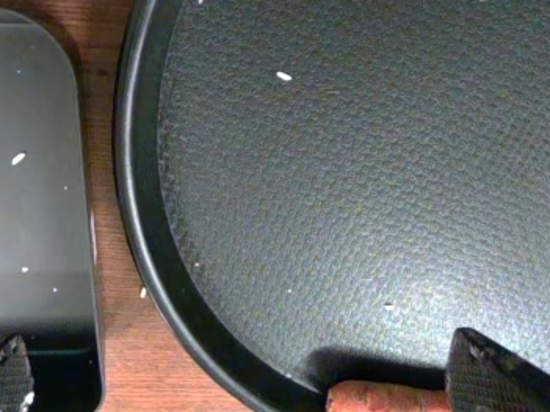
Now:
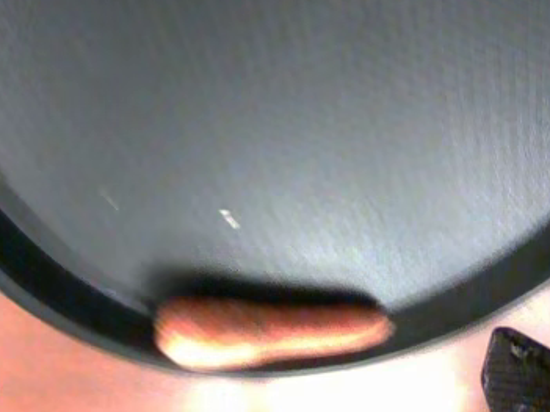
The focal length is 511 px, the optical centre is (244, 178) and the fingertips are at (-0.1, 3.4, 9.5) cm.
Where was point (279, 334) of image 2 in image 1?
out of view
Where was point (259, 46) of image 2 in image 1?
[420, 158]
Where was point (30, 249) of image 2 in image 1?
[233, 345]
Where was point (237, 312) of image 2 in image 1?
[398, 394]
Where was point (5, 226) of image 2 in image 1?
[218, 329]
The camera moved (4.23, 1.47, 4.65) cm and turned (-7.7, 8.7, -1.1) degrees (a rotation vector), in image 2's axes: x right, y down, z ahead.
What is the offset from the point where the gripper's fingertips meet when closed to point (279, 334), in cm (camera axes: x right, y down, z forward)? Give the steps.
In image 1: out of view, so can't triangulate
Depth by eye: about 25.5 cm
Right of the camera = (x - centre x) * depth / focal length = (279 - 244) * 25.5 / 511 = 1.7 cm
Down from the camera = (y - centre y) * depth / focal length = (334 - 178) * 25.5 / 511 = 7.8 cm
From the fingertips = (right, down, depth) - fingertips = (1.7, 7.8, 25.5) - (-0.1, 3.4, 9.5) = (1.8, 4.4, 16.0) cm
Is that point where the fingertips would close? no
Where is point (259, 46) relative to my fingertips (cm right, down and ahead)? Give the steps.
In image 1: (420, 158)
Lens distortion: small
With the camera's turn undone = (420, 158) rotated by (7.7, -8.7, 1.1) degrees = (340, 93)
Shift in x = 340 - 259 = 81 px
Pixels from centre = 340 - 244 = 96 px
Depth = (focal length * move right - pixels from centre * move ahead) / shift = (511 * 4.23 - 96 * 4.65) / 81 = (2161.53 - 446.4) / 81 = 1715.13 / 81 = 21.2 cm
Right of the camera = (x - centre x) * depth / focal length = (259 - 244) * 21.2 / 511 = 0.6 cm
Down from the camera = (y - centre y) * depth / focal length = (46 - 178) * 21.2 / 511 = -5.5 cm
From the fingertips = (right, down, depth) - fingertips = (0.6, -5.5, 21.2) - (-0.1, 3.4, 9.5) = (0.7, -8.9, 11.7) cm
Is that point where the fingertips would close? no
